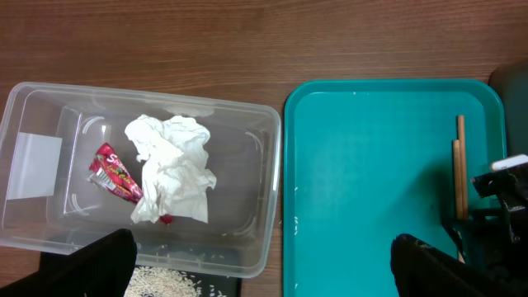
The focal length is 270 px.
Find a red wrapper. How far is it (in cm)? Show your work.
Location: (110, 177)
Endpoints: (95, 155), (126, 200)
Apparent size = sqrt((126 - 95)^2 + (200 - 155)^2) = 55 px
Physical size: about 7.2 cm
Distance = focal length * physical size / apparent size = 270 * 7.2 / 55 = 35.3 cm
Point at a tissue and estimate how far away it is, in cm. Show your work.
Location: (169, 140)
Endpoints: (167, 119), (175, 215)
Apparent size = sqrt((175 - 167)^2 + (215 - 119)^2) = 96 px
Physical size: about 12.9 cm
Distance = focal length * physical size / apparent size = 270 * 12.9 / 96 = 36.3 cm
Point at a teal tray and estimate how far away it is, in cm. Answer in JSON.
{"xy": [371, 128], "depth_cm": 38.7}
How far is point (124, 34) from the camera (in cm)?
42.0
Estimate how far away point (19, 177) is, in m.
0.320
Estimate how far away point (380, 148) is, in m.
0.384
